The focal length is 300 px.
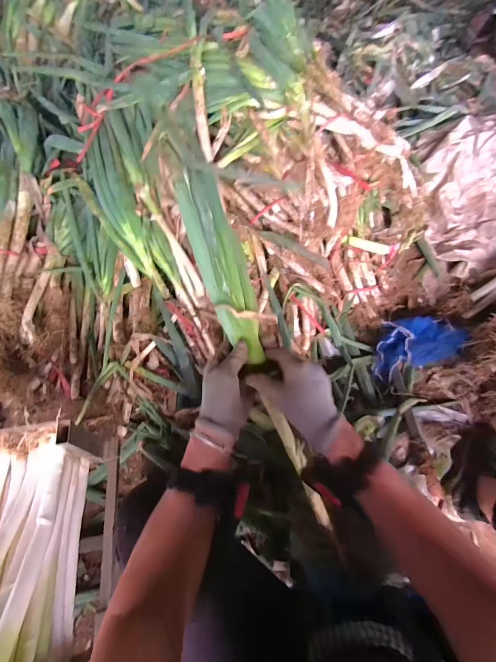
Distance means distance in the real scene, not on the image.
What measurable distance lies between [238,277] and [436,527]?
352 mm

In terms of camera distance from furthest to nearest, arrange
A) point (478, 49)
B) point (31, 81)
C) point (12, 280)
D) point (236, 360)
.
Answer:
point (478, 49)
point (31, 81)
point (12, 280)
point (236, 360)

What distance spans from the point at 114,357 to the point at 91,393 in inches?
4.39

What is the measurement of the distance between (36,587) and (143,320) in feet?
1.666

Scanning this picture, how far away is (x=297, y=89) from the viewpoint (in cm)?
76.1

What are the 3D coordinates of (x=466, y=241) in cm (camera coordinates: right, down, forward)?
(77.0, -31.7, 104.9)

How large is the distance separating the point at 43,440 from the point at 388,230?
1.103 m

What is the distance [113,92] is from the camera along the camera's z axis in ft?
2.612

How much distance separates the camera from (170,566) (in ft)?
0.985

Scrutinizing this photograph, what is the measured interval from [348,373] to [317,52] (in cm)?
90.7

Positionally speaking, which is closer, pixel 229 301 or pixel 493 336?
pixel 229 301

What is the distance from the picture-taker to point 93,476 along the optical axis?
0.760 meters

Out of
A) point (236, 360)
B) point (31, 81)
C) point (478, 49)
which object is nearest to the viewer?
point (236, 360)

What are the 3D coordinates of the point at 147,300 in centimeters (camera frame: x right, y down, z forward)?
(-25.7, -7.9, 76.2)

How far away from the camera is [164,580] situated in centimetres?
29.3

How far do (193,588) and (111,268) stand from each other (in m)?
0.751

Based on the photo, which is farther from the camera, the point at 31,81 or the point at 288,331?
the point at 31,81

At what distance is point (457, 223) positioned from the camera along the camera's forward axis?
43.69 inches

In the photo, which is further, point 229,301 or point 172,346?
point 172,346

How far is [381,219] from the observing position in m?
1.051

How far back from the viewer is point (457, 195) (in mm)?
1123

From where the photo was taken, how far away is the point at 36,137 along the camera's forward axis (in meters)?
0.890

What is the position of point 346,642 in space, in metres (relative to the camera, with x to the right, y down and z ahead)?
(0.108, 0.343, 0.327)
